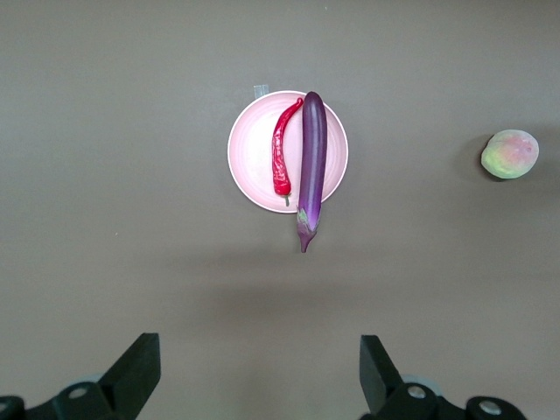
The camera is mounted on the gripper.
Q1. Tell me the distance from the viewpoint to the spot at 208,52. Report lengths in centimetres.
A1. 55.1

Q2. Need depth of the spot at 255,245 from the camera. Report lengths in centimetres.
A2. 59.4

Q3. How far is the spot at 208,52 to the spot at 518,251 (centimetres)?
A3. 63.8

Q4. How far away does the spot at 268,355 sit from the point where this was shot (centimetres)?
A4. 61.8

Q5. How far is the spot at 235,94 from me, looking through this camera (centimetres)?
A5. 56.1

